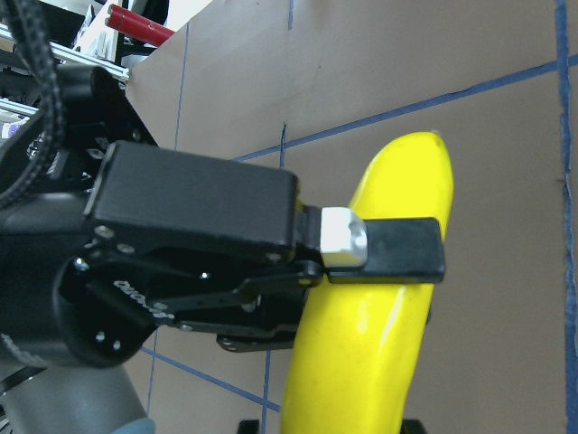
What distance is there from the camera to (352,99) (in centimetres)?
57.5

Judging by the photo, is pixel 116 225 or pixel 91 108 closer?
pixel 116 225

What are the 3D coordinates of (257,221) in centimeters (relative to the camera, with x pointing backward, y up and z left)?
(-11.3, -0.1, 0.9)

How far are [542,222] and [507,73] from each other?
15.5 cm

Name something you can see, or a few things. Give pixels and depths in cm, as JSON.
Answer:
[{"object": "banana", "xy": [379, 344], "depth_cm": 12.7}]

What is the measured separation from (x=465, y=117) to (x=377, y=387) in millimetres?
390

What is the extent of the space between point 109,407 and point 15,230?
0.466ft

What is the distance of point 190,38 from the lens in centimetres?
101.9

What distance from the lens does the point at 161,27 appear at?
4.051ft

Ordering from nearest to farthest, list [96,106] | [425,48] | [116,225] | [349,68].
[116,225] → [96,106] → [425,48] → [349,68]

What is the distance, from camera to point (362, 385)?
0.127m

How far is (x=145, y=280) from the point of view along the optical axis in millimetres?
139

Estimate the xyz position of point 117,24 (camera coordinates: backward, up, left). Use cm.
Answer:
(-116.7, 53.4, 48.2)

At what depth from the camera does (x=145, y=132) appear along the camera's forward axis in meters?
0.191

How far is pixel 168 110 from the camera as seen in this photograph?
3.472 ft

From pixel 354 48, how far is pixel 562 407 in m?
0.481

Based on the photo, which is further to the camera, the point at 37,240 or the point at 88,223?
the point at 37,240

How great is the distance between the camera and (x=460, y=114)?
0.451 m
